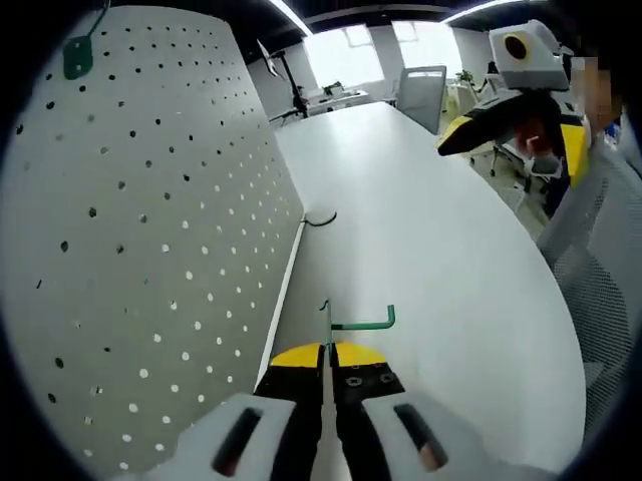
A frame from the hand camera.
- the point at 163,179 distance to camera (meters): 0.11
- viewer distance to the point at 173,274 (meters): 0.11
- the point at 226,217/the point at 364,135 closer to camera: point at 226,217
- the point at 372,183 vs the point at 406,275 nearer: point at 406,275
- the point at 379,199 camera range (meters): 0.35
